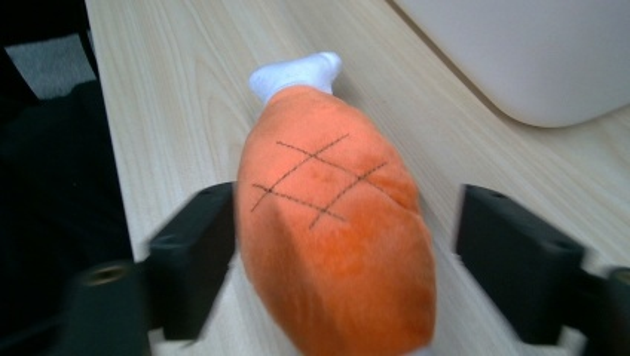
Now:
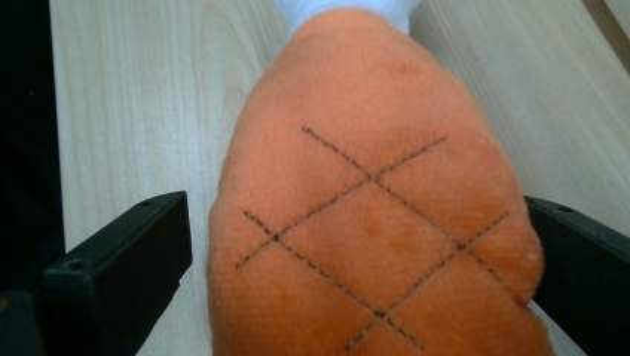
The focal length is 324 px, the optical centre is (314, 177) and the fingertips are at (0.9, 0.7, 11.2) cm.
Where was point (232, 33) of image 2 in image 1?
[228, 111]
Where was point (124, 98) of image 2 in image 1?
[163, 162]
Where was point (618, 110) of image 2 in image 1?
[474, 116]
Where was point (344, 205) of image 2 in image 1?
[300, 169]
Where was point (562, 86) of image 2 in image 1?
[438, 108]
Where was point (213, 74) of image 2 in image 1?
[219, 138]
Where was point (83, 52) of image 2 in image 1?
[132, 138]
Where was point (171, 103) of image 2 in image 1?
[195, 159]
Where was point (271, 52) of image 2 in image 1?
[254, 117]
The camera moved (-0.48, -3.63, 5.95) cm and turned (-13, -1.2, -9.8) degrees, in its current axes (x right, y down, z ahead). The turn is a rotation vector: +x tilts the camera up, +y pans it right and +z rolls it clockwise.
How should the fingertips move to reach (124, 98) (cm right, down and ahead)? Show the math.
In image 1: (163, 162)
Lens distortion: small
With the camera's turn undone = (163, 162) rotated by (13, 1.2, 9.8) degrees = (176, 61)
Disparity in x = 176 − 124 = 52 px
Pixels from centre = 176 − 314 = -138 px
Depth = (focal length × move right − pixels from centre × move ahead) ÷ disparity = (324 × (-0.48) − (-138) × 5.95) ÷ 52 = (-155.52 − (-821.1)) ÷ 52 = 665.58 ÷ 52 = 12.8 cm
Right of the camera = (x − centre x) × depth ÷ focal length = (124 − 314) × 12.8 ÷ 324 = -7.5 cm
Down from the camera = (y − centre y) × depth ÷ focal length = (98 − 177) × 12.8 ÷ 324 = -3.1 cm
Offset = (right, down, depth) − fingertips = (-7.5, -3.1, 12.8) − (0.9, 0.7, 11.2) = (-8.4, -3.8, 1.6) cm
Is that point where the fingertips would close? no
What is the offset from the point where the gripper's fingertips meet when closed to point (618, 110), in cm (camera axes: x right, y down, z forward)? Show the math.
In image 1: (474, 116)
Lens distortion: small
With the camera's turn undone = (474, 116) rotated by (13, 1.2, 9.8) degrees = (508, 66)
Disparity in x = 508 − 618 = -110 px
Pixels from centre = 508 − 314 = 194 px
Depth = (focal length × move right − pixels from centre × move ahead) ÷ disparity = (324 × (-0.48) − 194 × 5.95) ÷ (-110) = (-155.52 − 1154.3) ÷ (-110) = -1309.82 ÷ (-110) = 11.9 cm
Right of the camera = (x − centre x) × depth ÷ focal length = (618 − 314) × 11.9 ÷ 324 = 11.2 cm
Down from the camera = (y − centre y) × depth ÷ focal length = (110 − 177) × 11.9 ÷ 324 = -2.5 cm
Offset = (right, down, depth) − fingertips = (11.2, -2.5, 11.9) − (0.9, 0.7, 11.2) = (10.3, -3.2, 0.7) cm
Is that point where the fingertips would close? no
